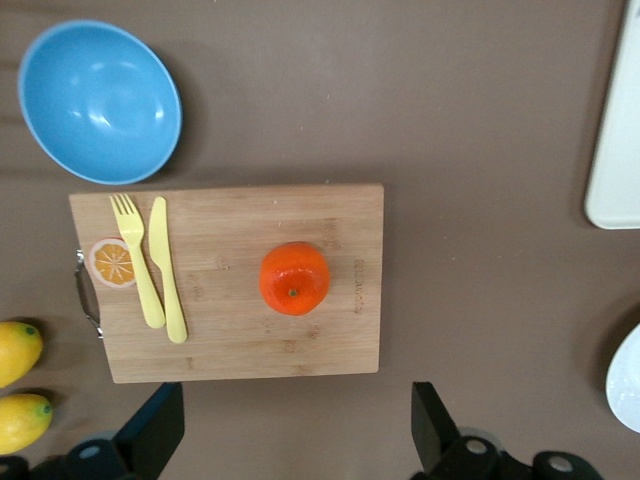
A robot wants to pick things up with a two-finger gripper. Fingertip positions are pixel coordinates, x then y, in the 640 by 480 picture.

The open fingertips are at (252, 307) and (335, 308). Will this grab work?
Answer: No

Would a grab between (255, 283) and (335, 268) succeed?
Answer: Yes

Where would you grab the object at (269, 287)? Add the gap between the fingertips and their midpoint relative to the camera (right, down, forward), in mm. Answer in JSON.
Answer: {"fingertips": [[252, 275], [337, 279]], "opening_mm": 90, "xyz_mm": [-29, 35, 409]}

